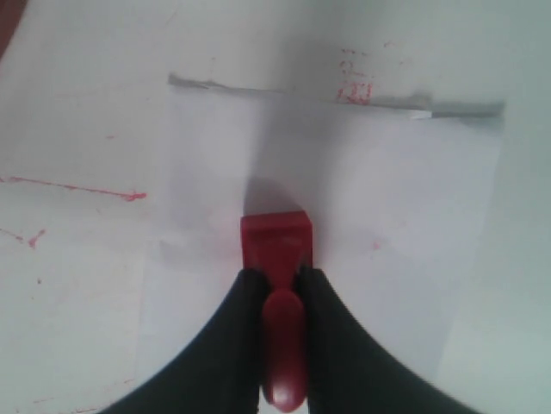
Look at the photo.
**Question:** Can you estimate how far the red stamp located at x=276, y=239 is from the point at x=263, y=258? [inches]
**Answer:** 0.3

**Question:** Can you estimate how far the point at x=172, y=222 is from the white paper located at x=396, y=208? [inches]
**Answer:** 2.8

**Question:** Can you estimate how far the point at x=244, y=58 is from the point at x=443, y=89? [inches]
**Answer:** 2.4

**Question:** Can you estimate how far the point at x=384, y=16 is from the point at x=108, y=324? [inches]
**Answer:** 5.0

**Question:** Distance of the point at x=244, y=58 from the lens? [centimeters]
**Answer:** 12.3

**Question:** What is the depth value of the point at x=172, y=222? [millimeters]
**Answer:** 131

